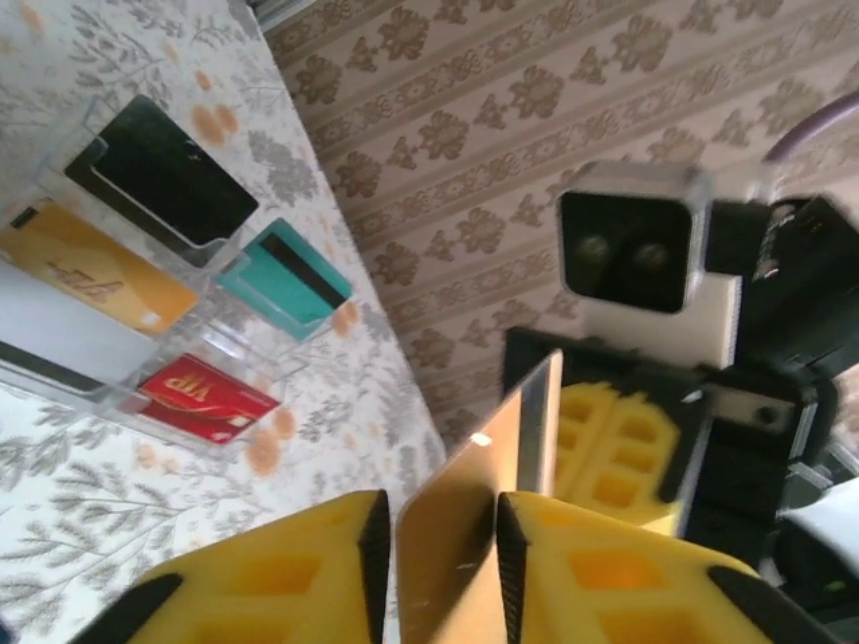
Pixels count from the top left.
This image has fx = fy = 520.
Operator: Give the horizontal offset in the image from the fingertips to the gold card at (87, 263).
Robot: Left 0.171 metres.
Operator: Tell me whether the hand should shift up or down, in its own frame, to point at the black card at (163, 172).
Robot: Up.
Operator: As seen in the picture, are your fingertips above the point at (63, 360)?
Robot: No.
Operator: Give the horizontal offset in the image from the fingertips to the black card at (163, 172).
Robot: Left 0.144 metres.
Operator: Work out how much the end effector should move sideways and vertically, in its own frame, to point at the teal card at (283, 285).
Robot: Left 0.103 metres / down 0.058 metres.
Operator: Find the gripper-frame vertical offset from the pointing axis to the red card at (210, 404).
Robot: Down 0.123 metres.
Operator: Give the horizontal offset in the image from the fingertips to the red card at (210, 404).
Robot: Left 0.148 metres.
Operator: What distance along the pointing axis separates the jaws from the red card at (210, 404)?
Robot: About 0.210 metres.
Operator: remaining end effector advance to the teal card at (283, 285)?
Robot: About 0.256 metres.
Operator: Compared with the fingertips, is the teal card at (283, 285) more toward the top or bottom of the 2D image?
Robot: Top.
